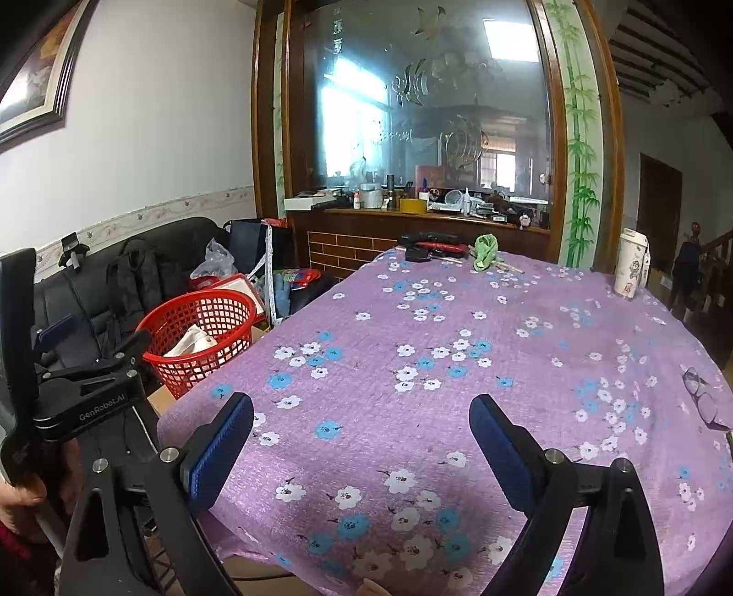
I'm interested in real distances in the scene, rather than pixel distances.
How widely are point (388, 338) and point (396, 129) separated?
1.124 meters

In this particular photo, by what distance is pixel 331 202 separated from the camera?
1206 millimetres

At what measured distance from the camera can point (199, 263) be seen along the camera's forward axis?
1.167 m

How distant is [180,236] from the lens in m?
1.109

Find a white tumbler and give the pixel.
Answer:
(632, 266)

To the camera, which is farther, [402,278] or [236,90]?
[236,90]

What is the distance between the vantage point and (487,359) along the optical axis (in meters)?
0.337

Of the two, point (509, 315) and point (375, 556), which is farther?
point (509, 315)

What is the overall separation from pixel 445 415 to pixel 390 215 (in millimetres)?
938

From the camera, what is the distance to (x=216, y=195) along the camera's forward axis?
142.3cm

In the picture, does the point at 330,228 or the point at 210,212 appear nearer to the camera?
the point at 330,228

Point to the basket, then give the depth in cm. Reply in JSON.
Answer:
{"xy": [202, 339], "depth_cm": 42.5}

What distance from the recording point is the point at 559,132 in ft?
2.111

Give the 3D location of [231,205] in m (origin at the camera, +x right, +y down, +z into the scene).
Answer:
(-0.819, -0.698, 1.541)

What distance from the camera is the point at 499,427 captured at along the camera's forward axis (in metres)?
0.082

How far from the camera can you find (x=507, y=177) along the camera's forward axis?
0.936 m

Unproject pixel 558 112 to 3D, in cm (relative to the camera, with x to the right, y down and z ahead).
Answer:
(70.0, -72.4, 60.9)

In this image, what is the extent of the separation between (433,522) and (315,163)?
159.8cm

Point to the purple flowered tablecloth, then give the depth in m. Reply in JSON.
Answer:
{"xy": [458, 330], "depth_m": 0.405}

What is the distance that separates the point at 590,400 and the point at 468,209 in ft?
2.908
